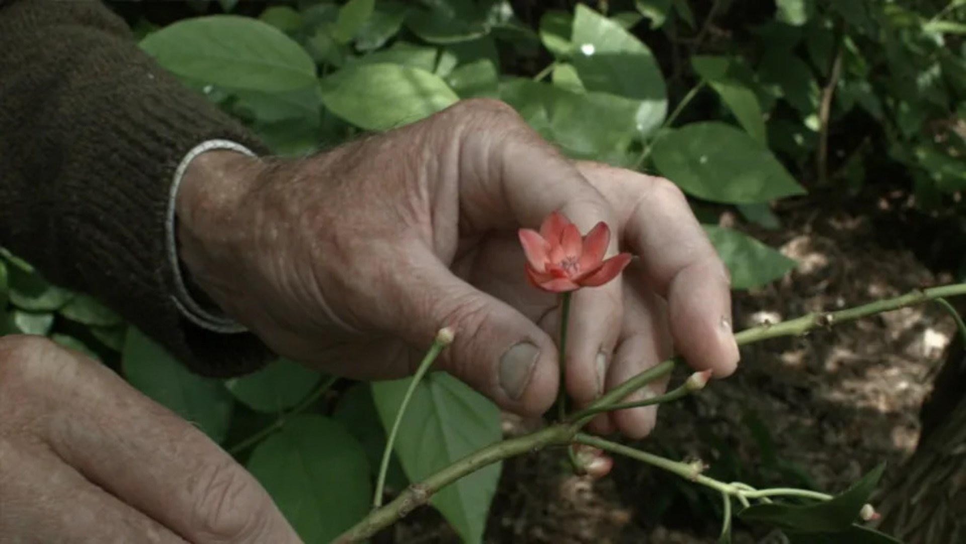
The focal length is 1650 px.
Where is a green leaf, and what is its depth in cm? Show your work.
Pixel: (232, 54)
Opposite edges: (141, 41), (313, 68)
Apparent size = √((313 - 141)² + (68 - 41)²) = 174 px
Actual size ≈ 6.3 cm
Distance = focal length · actual size / apparent size = 1650 · 6.3 / 174 = 59.7 cm
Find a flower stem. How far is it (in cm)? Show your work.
Pixel: (399, 414)
Opposite edges: (372, 505), (444, 329)
Apparent size = √((444 - 372)² + (505 - 329)²) = 190 px
Actual size ≈ 5.2 cm
Distance = focal length · actual size / apparent size = 1650 · 5.2 / 190 = 45.2 cm
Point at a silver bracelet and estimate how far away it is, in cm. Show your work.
Pixel: (172, 246)
Opposite edges: (195, 147), (199, 325)
Apparent size = √((199 - 195)² + (325 - 147)²) = 178 px
Actual size ≈ 6.4 cm
Distance = focal length · actual size / apparent size = 1650 · 6.4 / 178 = 59.3 cm
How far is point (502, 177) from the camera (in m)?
0.518
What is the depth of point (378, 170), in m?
0.532
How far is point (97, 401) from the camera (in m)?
0.442
